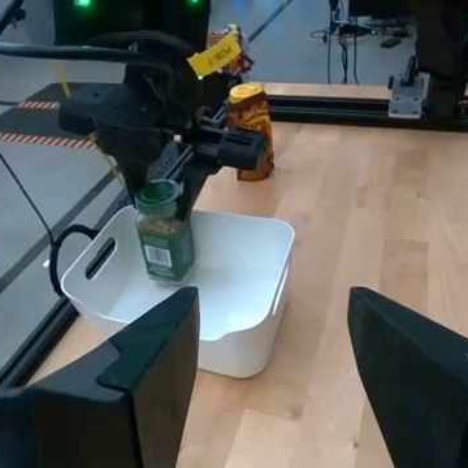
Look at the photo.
<question>For the next grasp on the green-lidded spice jar at (165, 243), shift left or shift right?
A: right
B: left</question>
<answer>B</answer>
